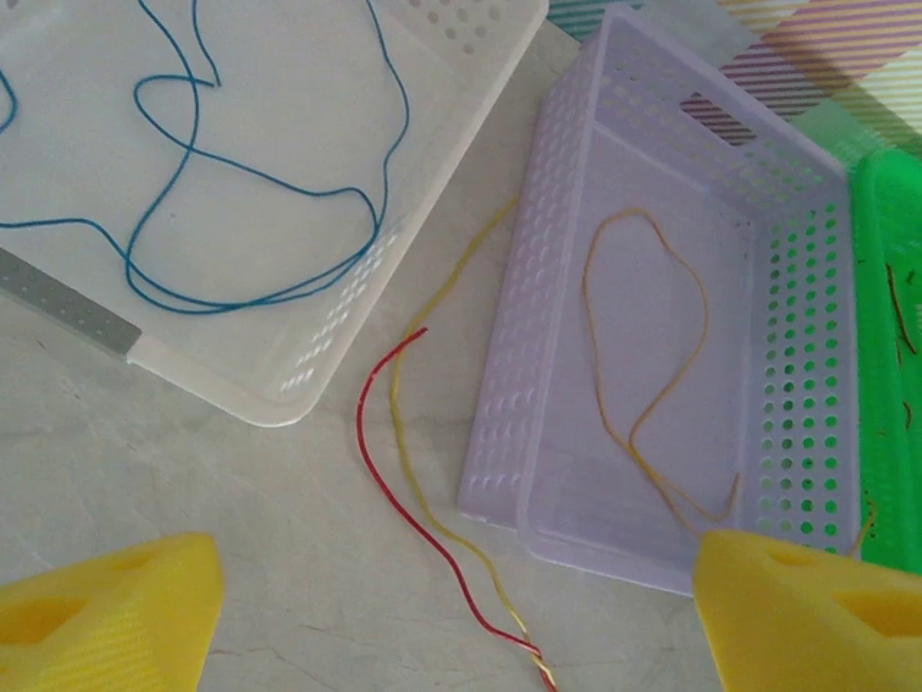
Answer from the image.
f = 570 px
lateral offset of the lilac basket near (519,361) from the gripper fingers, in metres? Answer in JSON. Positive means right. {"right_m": 0.036}
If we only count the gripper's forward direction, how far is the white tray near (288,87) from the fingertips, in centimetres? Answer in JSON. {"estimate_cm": 29.3}
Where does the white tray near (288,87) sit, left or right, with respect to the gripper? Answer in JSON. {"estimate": "left"}
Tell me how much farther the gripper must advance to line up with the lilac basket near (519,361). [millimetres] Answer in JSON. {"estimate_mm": 205}
